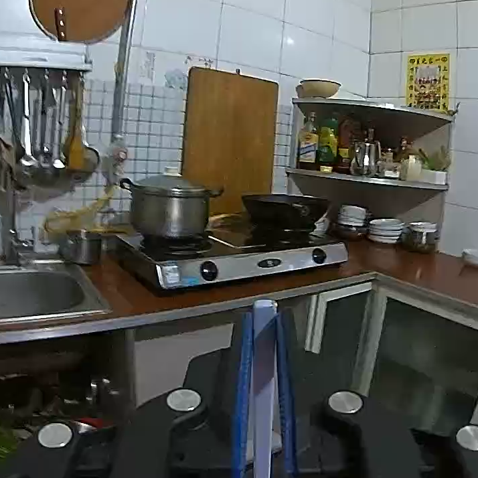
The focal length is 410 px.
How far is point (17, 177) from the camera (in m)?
1.05
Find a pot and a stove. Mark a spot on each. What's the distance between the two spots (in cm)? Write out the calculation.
Pot: pixel (168, 206), depth ≈ 114.4 cm
Stove: pixel (227, 254), depth ≈ 116.4 cm
Offset in the image plane ≈ 21.5 cm
Depth offset = 116.4 - 114.4 = 2.0 cm
Straight-line distance = √(offset in the image plane² + depth offset²) = √(21.5² + 2.0²) = 21.6 cm
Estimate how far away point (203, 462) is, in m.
0.07
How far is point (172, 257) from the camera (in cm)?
107.9
